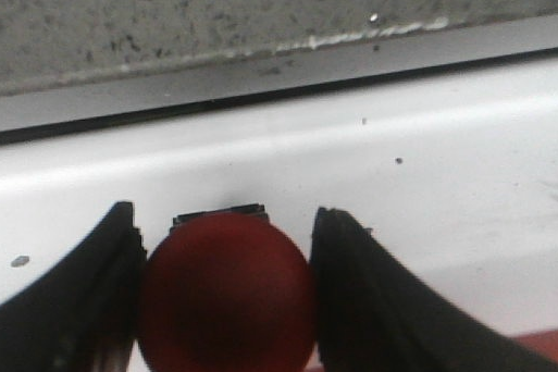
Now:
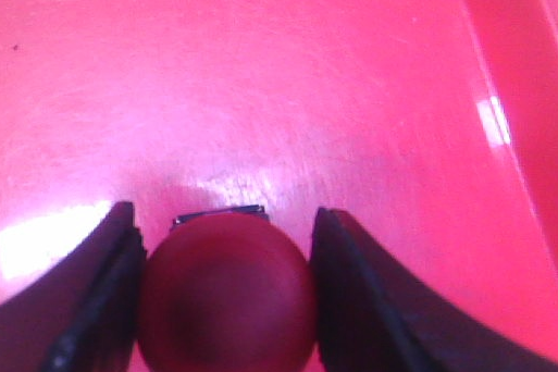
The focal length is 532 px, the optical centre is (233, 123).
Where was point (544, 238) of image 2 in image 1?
out of view
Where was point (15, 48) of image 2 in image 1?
out of view
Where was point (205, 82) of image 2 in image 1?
out of view
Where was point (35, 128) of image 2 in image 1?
out of view
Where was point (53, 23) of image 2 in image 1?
out of view
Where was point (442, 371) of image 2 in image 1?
on the gripper
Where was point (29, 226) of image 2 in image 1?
out of view
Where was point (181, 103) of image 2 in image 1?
out of view
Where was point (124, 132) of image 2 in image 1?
out of view
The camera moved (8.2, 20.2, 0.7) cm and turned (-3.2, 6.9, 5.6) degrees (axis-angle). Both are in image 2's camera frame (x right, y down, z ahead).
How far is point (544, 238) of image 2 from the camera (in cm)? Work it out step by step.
Match in image 1: out of view, so can't triangulate
Estimated depth ≈ 20.0 cm
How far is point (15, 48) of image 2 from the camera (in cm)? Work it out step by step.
Match in image 1: out of view, so can't triangulate
Estimated depth ≈ 19.8 cm
